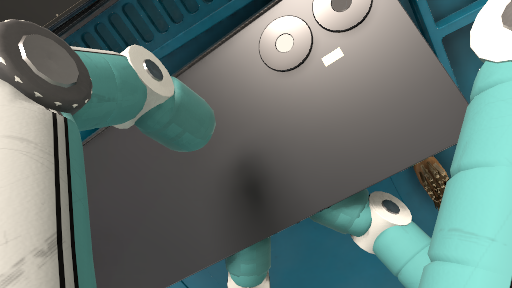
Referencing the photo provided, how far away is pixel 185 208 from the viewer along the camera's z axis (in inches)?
5.83

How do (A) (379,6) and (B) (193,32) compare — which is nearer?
(A) (379,6)

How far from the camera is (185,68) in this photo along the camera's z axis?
0.154 metres

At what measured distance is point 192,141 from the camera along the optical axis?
0.109 m

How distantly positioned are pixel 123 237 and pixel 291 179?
8.0cm

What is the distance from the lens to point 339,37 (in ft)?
0.421

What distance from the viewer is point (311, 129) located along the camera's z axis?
0.425ft

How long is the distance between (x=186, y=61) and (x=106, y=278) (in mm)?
100

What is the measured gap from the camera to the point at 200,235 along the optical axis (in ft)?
0.473

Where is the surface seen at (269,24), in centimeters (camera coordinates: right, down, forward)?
(0.5, -4.4, 13.8)

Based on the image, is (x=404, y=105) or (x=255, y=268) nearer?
(x=404, y=105)

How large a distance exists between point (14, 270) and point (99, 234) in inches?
5.26

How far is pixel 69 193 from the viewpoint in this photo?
5.2 centimetres

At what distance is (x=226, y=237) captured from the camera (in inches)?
5.49

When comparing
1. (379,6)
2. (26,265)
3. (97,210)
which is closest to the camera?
(26,265)

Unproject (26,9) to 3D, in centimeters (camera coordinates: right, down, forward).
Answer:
(-8.7, -5.1, 14.0)

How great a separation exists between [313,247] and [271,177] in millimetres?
88

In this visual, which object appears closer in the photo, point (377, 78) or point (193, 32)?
point (377, 78)

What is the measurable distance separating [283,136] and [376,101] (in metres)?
0.034

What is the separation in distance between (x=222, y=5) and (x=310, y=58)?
4.4 centimetres

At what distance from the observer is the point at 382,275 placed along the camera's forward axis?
8.34 inches

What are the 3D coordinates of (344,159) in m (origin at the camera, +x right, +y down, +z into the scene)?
(0.029, 0.005, 0.124)

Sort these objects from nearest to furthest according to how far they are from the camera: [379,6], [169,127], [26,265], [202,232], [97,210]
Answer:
[26,265] → [169,127] → [379,6] → [202,232] → [97,210]
